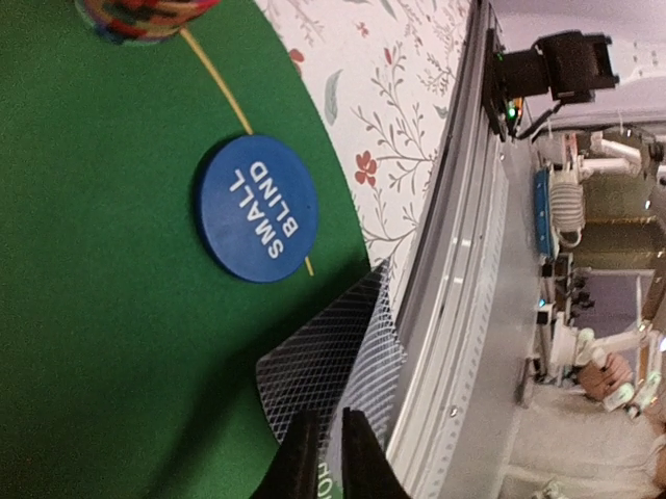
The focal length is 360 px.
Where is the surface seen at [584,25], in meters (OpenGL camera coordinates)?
(0.461, 0.398, -0.442)

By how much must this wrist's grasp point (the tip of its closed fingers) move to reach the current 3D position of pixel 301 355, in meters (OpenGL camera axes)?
(-0.010, 0.015, -0.021)

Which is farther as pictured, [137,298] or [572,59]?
[572,59]

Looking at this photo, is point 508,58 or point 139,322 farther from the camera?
point 508,58

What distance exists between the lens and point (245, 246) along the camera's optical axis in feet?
0.345

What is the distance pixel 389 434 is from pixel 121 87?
8.14 inches

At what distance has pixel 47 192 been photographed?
6.4 cm

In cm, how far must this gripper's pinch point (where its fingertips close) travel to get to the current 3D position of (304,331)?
3.4

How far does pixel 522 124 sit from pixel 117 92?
2.057 ft

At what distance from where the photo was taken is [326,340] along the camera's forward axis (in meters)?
0.121

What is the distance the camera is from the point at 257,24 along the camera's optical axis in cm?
11.1

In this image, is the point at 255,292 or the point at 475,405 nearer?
the point at 255,292

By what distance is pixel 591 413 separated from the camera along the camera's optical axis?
0.683m

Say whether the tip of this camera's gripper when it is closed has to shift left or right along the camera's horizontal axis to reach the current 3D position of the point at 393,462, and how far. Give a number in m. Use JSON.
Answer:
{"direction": "right", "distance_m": 0.038}

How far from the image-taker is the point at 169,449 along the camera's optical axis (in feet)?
0.277

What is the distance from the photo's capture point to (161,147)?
0.087m

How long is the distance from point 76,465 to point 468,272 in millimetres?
275

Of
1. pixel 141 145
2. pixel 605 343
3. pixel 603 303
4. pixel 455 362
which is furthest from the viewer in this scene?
pixel 603 303

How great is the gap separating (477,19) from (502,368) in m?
0.445

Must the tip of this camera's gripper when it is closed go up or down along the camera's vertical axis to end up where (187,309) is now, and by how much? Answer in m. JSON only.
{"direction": "up", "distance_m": 0.034}

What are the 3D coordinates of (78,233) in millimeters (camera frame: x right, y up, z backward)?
(-60, 3, -70)

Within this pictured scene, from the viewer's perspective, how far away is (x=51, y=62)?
2.40 inches

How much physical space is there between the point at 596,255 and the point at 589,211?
0.670 m

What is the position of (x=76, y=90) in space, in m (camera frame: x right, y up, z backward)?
(-0.063, 0.039, -0.067)

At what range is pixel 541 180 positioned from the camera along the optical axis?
0.587 meters

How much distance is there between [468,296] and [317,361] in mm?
196

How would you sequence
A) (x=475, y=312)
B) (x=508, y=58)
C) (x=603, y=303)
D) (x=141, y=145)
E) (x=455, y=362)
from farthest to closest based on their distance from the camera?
(x=603, y=303) → (x=508, y=58) → (x=475, y=312) → (x=455, y=362) → (x=141, y=145)
